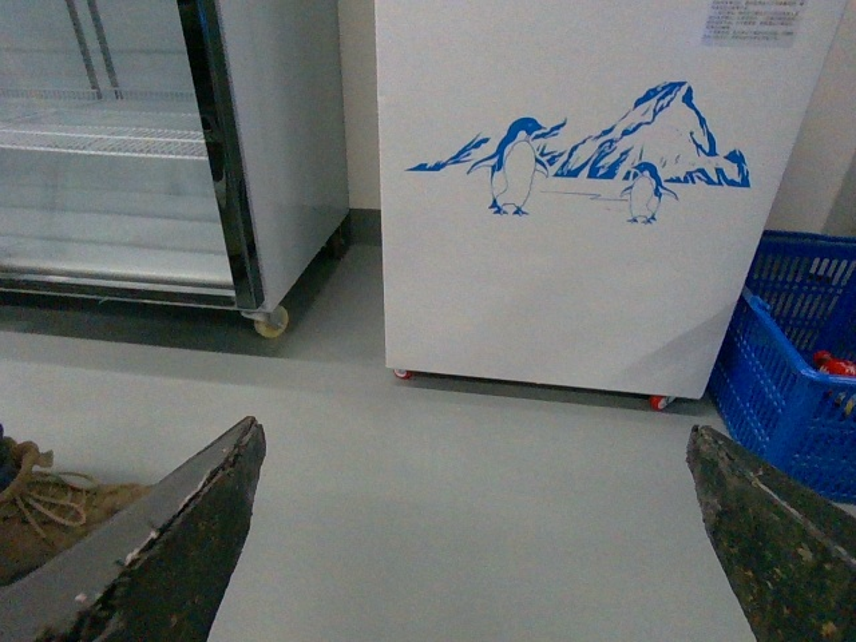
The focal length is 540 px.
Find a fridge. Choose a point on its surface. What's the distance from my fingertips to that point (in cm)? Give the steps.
Where the fingertips would meet: at (474, 441), depth ≈ 10.2 cm
Fridge: at (589, 201), depth ≈ 70.9 cm
Forward = object depth − fingertip depth = 70.9 − 10.2 = 60.7 cm
Right of the fingertips ≈ 20.6 cm
Down from the fingertips ≈ -19.1 cm
Distance = √(forward² + right² + down²) = √(60.7² + 20.6² + (-19.1)²) = 66.9 cm
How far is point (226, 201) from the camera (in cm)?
79.1
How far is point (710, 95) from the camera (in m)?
0.623
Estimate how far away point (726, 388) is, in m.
0.847
